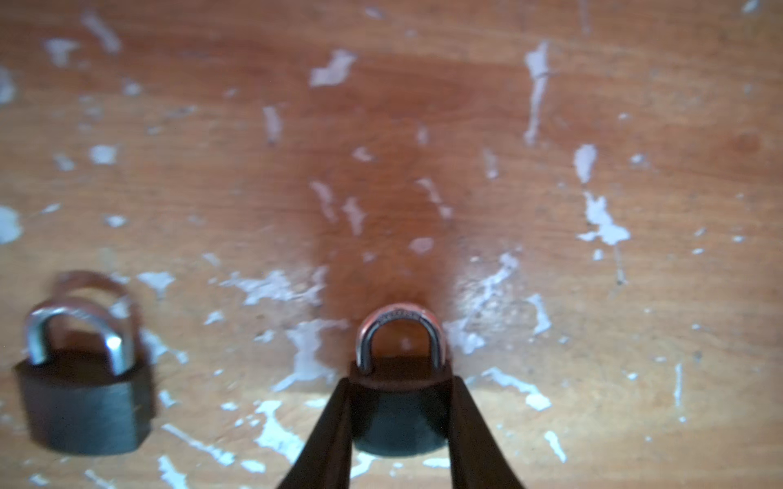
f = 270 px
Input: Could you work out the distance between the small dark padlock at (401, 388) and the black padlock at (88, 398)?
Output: Looks like 3.7 inches.
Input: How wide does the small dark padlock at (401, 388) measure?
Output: About 1.2 inches, judging by the image.
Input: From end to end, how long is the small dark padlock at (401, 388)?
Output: About 1.8 inches.
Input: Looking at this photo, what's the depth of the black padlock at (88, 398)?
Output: 3.2 inches or so.
